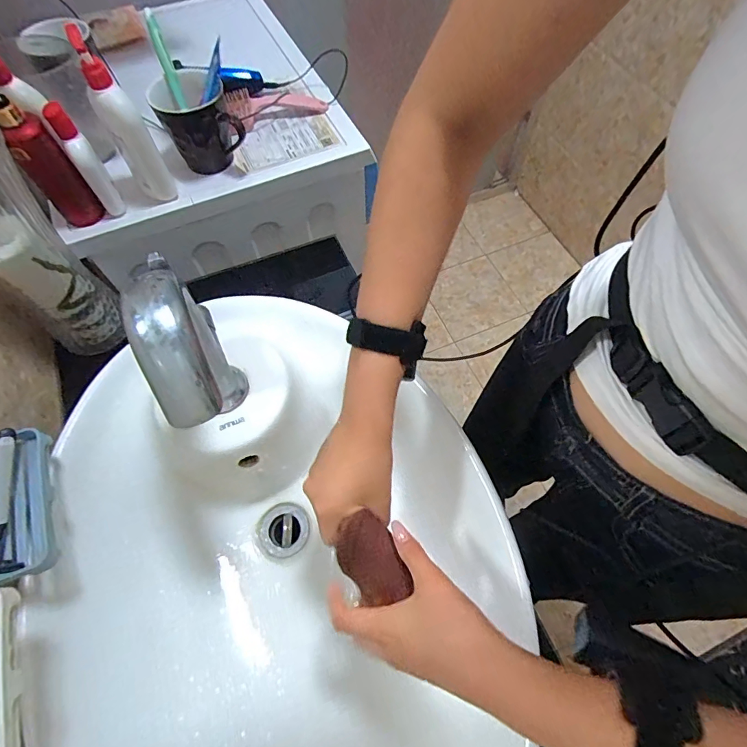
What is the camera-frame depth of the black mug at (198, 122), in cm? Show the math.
Edges: (161, 77), (222, 171)
Physical size across the view ~ 16.2 cm
Size in the image = sqrt((222 - 161)**2 + (171 - 77)**2) = 112 px
Focal length ~ 430 px
Depth = focal length * physical size / size in the image = 430 * 16.2 / 112 = 62.2 cm
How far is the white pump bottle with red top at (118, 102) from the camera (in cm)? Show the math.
Edges: (65, 23), (172, 201)
Physical size across the view ~ 26.1 cm
Size in the image = sqrt((172 - 65)**2 + (201 - 23)**2) = 208 px
Depth = focal length * physical size / size in the image = 430 * 26.1 / 208 = 54.0 cm
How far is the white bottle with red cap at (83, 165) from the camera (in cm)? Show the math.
Edges: (47, 103), (123, 215)
Physical size across the view ~ 17.4 cm
Size in the image = sqrt((123 - 47)**2 + (215 - 103)**2) = 135 px
Depth = focal length * physical size / size in the image = 430 * 17.4 / 135 = 55.4 cm
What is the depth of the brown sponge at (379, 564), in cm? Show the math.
Edges: (348, 516), (392, 604)
Physical size across the view ~ 7.7 cm
Size in the image = sqrt((392 - 348)**2 + (604 - 516)**2) = 98 px
Depth = focal length * physical size / size in the image = 430 * 7.7 / 98 = 33.8 cm
